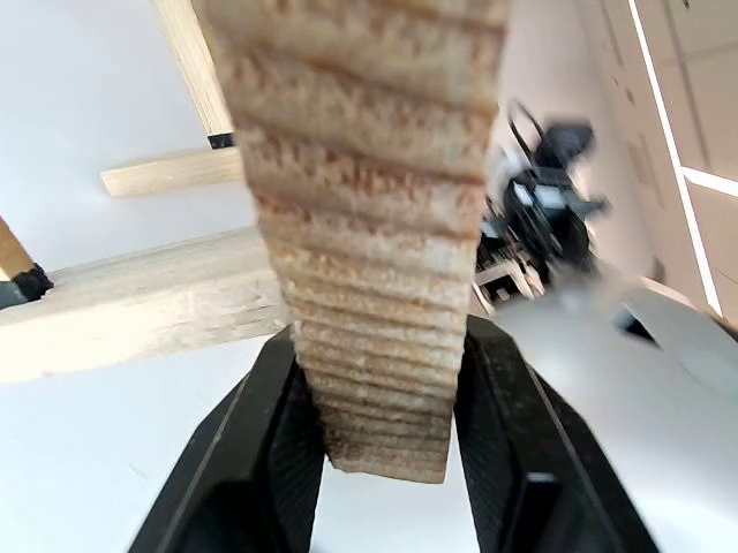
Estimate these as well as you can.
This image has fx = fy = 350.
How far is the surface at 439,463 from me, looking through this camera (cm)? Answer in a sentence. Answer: The camera is separated from the surface at 439,463 by 7.9 cm.
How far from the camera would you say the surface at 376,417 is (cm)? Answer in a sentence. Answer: The camera is separated from the surface at 376,417 by 7.2 cm.
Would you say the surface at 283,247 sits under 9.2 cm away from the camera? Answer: yep
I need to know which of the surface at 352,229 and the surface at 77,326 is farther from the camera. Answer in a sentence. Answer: Seen from the camera, of the surface at 352,229 and the surface at 77,326 the further one is the surface at 77,326.
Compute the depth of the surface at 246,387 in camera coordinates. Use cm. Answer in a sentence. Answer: The scene depth at the surface at 246,387 is 6.3 cm.
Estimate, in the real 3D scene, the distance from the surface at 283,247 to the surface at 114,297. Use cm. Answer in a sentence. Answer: The distance from the surface at 283,247 to the surface at 114,297 is 6.5 cm.
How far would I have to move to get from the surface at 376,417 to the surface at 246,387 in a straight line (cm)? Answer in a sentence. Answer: The vector from the surface at 376,417 to the surface at 246,387 has a length of 2.6 cm.
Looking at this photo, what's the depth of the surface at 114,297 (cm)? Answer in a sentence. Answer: Looking through the camera, the surface at 114,297 is about 9.2 cm away.
